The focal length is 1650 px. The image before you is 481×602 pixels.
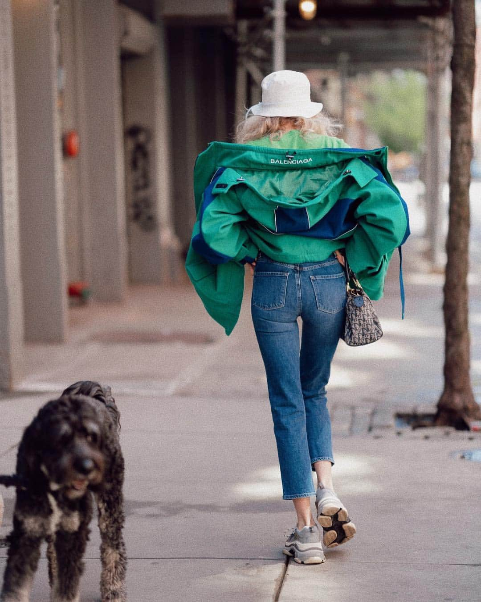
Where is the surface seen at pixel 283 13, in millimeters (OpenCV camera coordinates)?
(522, -3520, 20250)

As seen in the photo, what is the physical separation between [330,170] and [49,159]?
10041 mm

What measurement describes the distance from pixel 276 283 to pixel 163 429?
4.30 m

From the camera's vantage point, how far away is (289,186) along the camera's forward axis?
698 centimetres

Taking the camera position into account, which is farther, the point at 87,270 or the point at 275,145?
the point at 87,270

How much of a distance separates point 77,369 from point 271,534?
726cm

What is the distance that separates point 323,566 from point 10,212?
6755mm

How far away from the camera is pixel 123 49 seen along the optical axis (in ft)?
79.4

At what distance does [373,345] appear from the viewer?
16.8m

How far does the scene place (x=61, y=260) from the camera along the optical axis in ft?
55.4

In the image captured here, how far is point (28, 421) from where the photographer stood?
1143 cm

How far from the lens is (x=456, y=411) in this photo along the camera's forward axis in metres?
11.6

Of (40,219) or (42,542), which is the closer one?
(42,542)

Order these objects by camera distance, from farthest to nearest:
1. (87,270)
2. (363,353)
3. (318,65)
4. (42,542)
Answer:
(318,65), (87,270), (363,353), (42,542)

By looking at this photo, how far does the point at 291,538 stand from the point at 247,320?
41.5 feet

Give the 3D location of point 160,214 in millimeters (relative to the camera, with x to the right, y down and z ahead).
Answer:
(-1270, -1369, 26090)

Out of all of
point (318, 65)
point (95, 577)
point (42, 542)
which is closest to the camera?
point (42, 542)

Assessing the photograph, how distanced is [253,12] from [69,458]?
21.0m

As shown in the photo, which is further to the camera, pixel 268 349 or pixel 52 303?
pixel 52 303

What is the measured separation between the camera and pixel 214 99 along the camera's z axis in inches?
1379

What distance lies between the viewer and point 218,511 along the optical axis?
8301mm

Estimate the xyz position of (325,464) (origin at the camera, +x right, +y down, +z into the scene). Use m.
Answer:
(0.39, 0.75, 7.53)

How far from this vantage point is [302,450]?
714cm
